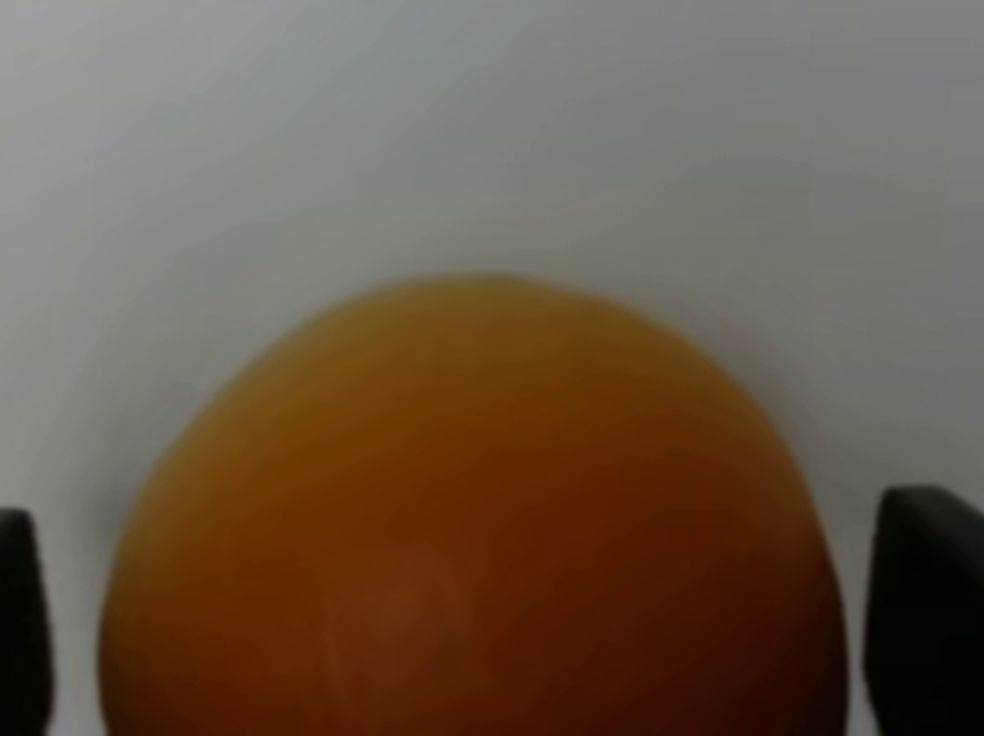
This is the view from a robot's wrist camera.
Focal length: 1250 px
quick one: wrist camera frame, up or down for the fingers to point at the red-orange fruit @ (467, 531)
Up
